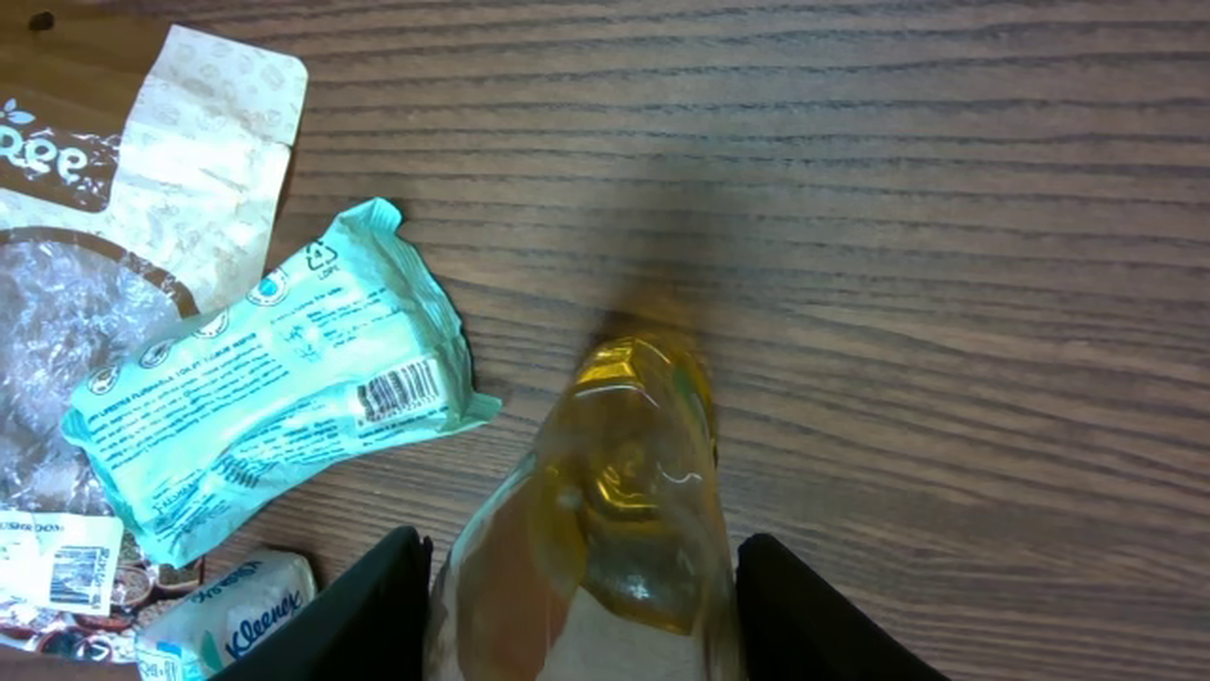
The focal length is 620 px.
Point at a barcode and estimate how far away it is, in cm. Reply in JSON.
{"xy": [401, 390], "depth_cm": 18.7}
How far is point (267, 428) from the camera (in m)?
0.18
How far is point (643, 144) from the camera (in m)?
0.19
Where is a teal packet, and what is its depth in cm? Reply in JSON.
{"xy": [295, 381], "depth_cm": 18.5}
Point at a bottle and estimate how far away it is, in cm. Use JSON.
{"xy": [587, 587], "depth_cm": 8.2}
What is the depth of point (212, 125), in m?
0.19
